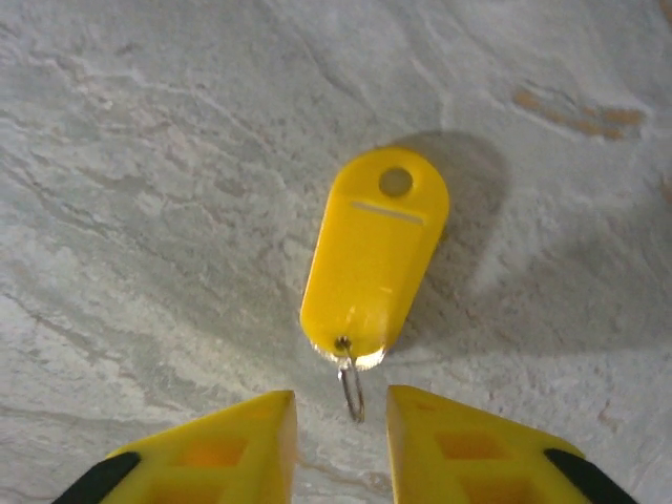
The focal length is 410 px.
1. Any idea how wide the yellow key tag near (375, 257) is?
I'd estimate 2.3 centimeters.
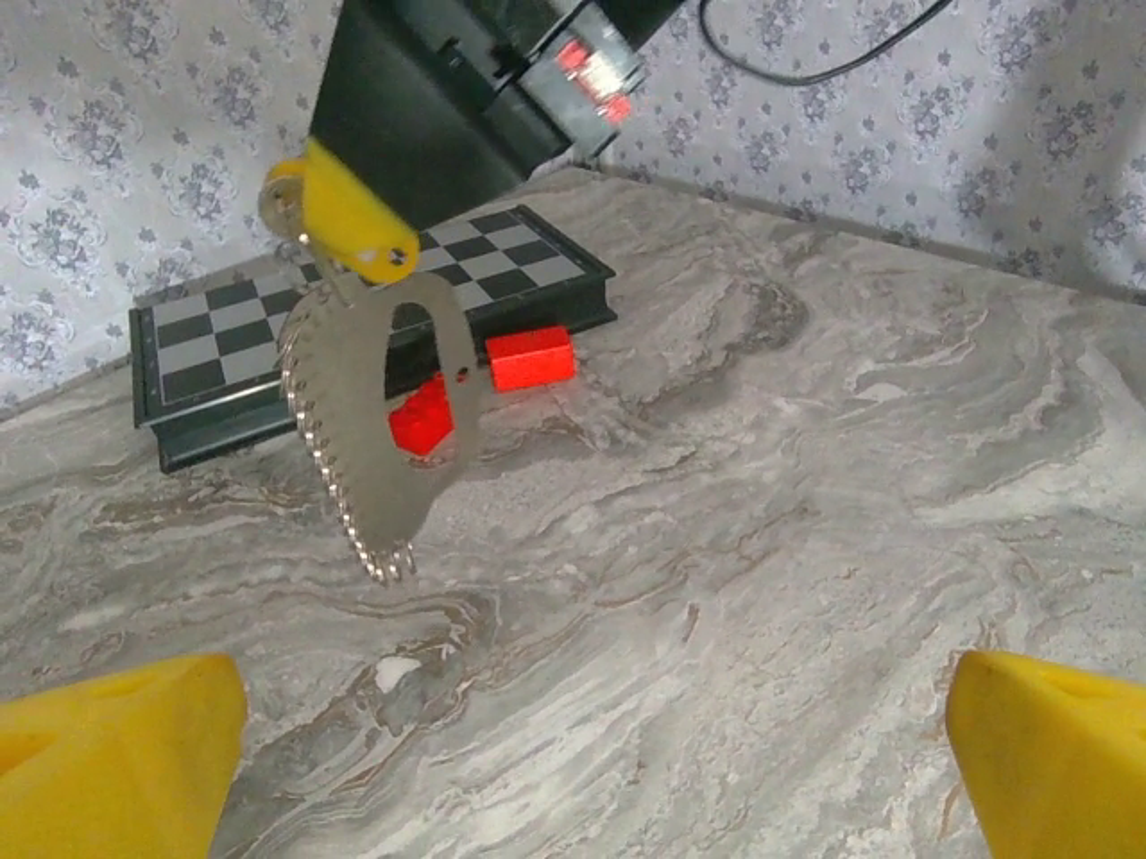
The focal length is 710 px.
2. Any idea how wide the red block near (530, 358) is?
I'd estimate 4.1 centimeters.
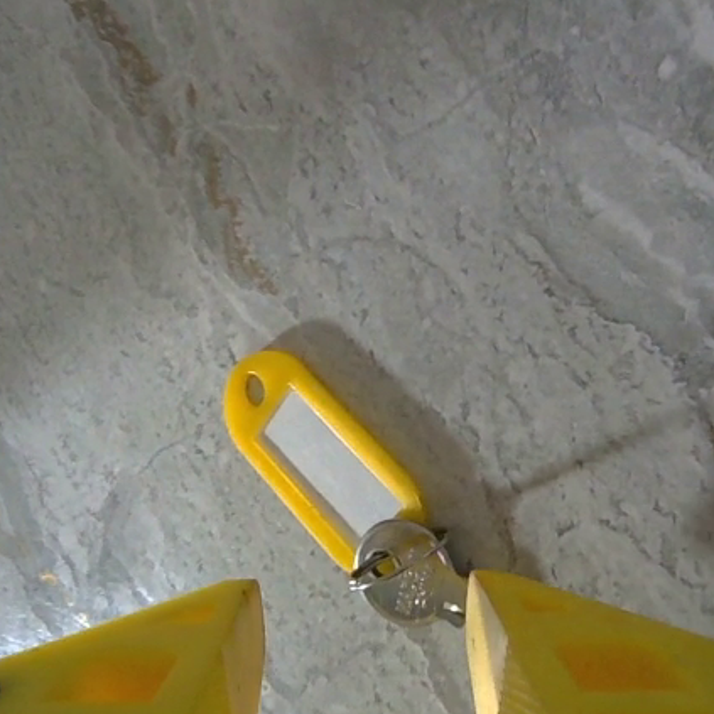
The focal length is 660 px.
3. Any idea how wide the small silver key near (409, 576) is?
I'd estimate 1.8 centimeters.
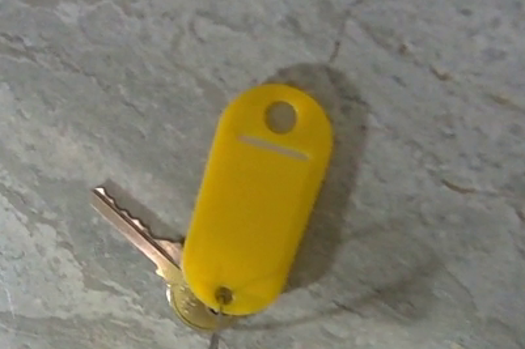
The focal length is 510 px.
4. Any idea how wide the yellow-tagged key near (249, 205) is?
I'd estimate 2.2 centimeters.
